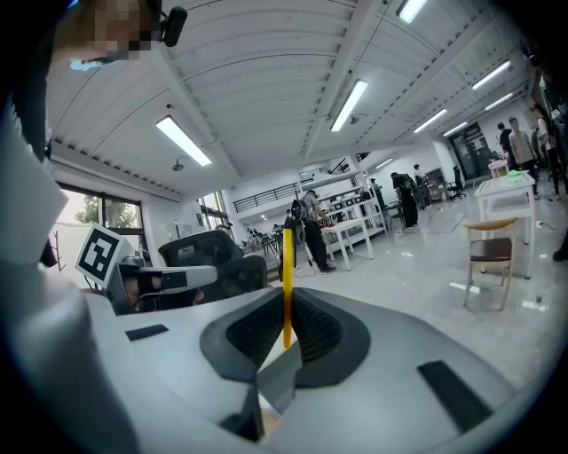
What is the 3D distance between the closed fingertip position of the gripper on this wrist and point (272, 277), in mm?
2997

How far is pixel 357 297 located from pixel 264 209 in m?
3.249

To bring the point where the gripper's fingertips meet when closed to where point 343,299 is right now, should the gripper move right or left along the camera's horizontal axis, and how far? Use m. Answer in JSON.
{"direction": "right", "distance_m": 0.045}

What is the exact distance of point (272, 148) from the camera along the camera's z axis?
2.970 metres

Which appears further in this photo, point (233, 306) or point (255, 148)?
point (255, 148)

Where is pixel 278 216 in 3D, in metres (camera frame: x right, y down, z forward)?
(-0.278, -0.211, 4.103)

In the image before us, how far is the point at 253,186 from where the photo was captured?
3920mm

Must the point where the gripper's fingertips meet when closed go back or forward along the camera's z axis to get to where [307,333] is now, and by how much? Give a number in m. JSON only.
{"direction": "back", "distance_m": 0.026}

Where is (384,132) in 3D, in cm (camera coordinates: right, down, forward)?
(295.4, -276.7, 304.8)

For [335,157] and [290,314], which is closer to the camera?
[290,314]

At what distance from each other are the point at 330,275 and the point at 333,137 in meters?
3.311

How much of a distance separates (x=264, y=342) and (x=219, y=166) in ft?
11.619

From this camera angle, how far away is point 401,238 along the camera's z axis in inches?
90.96

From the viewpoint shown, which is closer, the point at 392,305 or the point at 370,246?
the point at 392,305

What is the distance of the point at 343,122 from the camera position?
2014 mm

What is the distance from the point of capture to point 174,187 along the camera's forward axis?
113.85 inches

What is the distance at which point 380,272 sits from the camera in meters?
1.598

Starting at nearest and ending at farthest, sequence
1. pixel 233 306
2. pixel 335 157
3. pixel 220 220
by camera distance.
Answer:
pixel 233 306 → pixel 335 157 → pixel 220 220

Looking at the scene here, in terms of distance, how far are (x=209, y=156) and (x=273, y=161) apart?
75.59 inches

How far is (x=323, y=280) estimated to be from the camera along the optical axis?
6.800ft

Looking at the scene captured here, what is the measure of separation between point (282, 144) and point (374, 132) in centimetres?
272.2

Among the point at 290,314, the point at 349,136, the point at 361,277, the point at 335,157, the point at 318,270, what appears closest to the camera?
the point at 290,314

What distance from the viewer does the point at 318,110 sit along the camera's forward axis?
79.11 inches

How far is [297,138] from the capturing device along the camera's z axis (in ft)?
9.372

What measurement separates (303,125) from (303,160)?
3.940 ft

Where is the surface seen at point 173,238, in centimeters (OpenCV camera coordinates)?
(-236.7, 32.1, 228.3)

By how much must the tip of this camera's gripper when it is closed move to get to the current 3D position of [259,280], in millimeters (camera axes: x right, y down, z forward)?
(-112, 194, 438)
